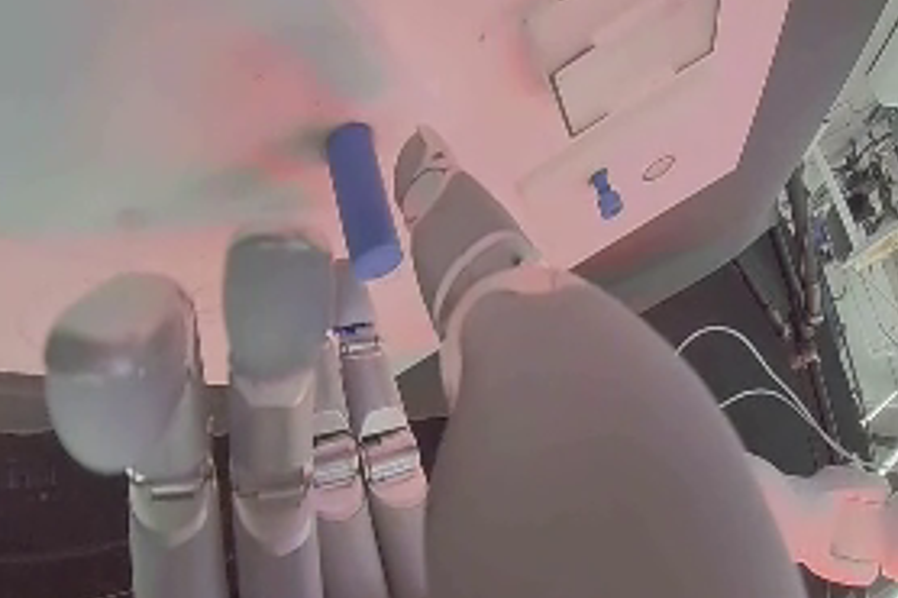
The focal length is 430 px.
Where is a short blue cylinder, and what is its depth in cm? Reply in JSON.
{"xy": [373, 250], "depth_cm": 12.2}
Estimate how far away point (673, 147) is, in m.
0.240
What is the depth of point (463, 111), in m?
0.162
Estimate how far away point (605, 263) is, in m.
0.397
